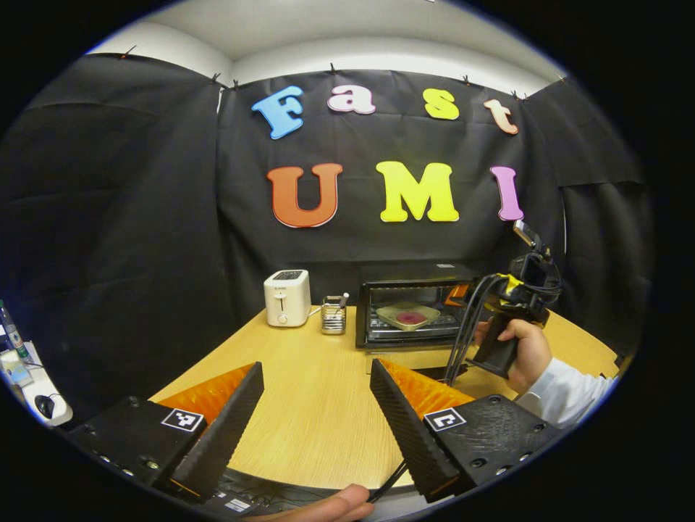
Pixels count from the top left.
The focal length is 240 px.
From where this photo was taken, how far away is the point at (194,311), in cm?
75.3cm.
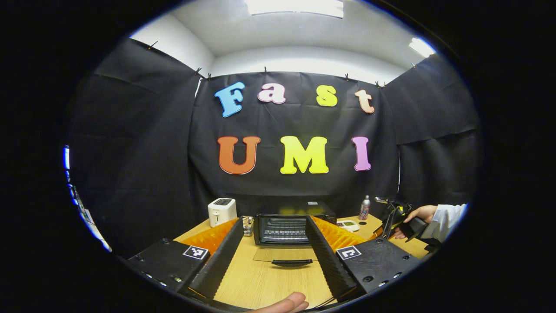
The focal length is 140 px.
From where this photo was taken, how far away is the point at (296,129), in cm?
99.1cm.
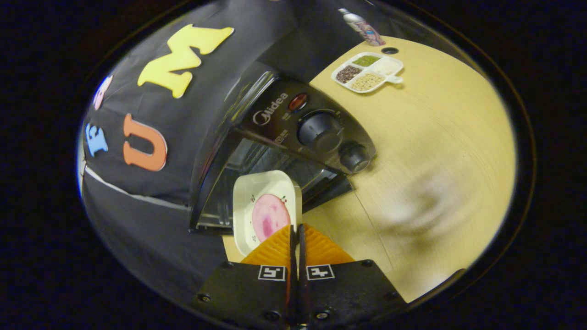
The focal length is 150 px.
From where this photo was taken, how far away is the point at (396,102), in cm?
19.8cm.
